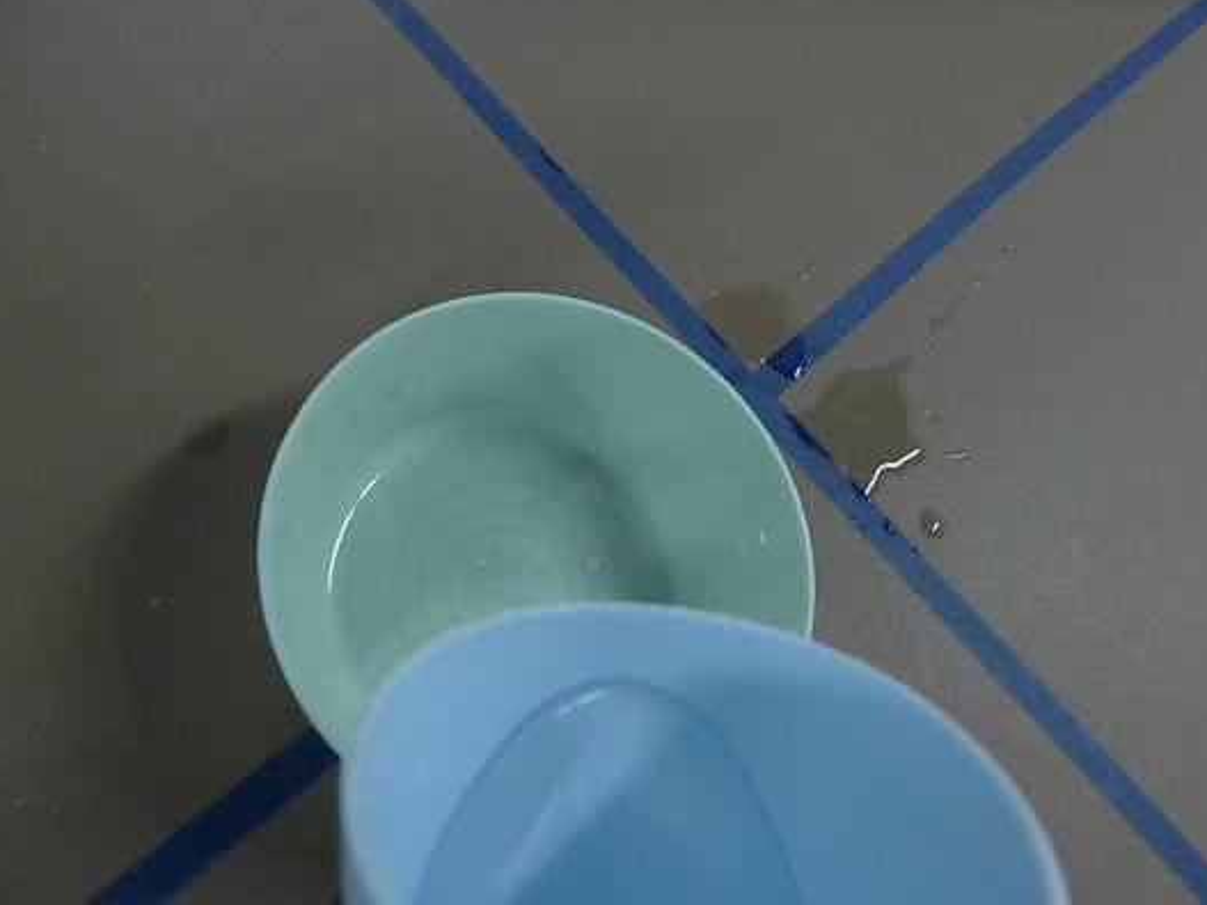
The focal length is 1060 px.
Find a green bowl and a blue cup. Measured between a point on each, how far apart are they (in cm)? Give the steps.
Green bowl: at (511, 452), depth ~ 27.4 cm
Blue cup: at (578, 754), depth ~ 16.8 cm
Gap in the image plane ~ 4.0 cm
Depth gap = 27.4 - 16.8 = 10.6 cm
Total distance = sqrt(gap in the image plane**2 + depth gap**2) = sqrt(4.0**2 + 10.6**2) = 11.3 cm
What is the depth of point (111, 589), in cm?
24.3
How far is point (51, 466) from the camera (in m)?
0.25
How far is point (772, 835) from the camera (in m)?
0.17
